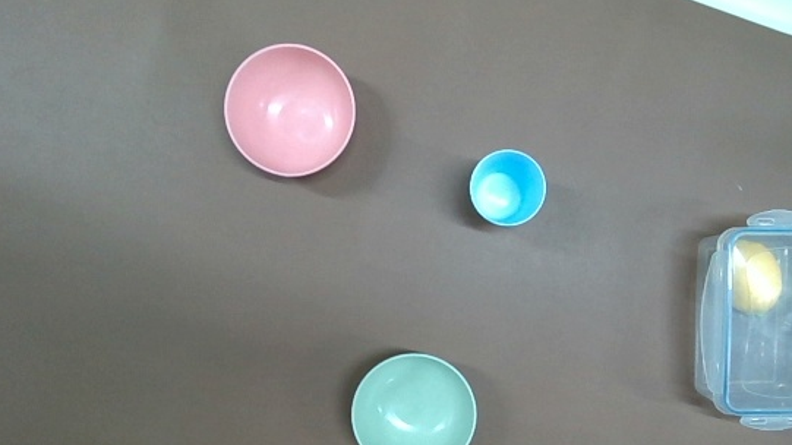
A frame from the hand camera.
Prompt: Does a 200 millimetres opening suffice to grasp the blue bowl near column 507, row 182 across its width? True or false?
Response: True.

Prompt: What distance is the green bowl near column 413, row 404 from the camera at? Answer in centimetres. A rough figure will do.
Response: 66

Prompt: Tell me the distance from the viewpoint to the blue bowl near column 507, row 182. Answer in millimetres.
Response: 637

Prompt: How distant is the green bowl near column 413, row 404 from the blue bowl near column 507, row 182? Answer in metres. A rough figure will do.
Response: 0.28

